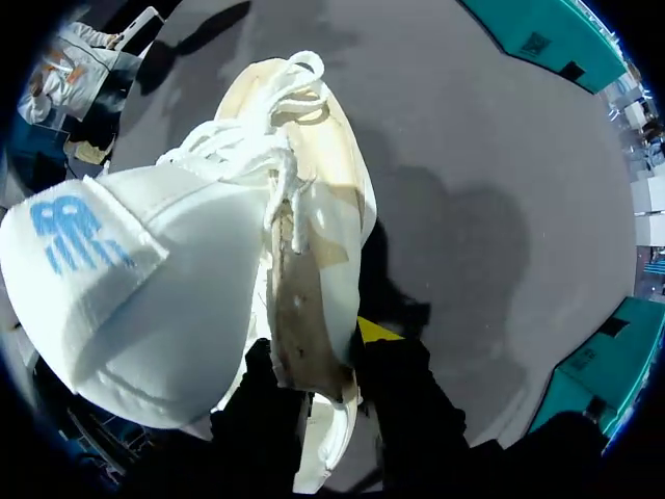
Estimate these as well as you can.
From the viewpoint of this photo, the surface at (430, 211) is 0.154 m away.
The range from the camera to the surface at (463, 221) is 0.150 m.
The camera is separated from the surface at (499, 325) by 0.145 m.
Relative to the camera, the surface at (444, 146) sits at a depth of 0.152 m.
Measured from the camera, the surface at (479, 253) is 0.149 m away.
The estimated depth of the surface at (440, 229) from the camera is 0.153 m.
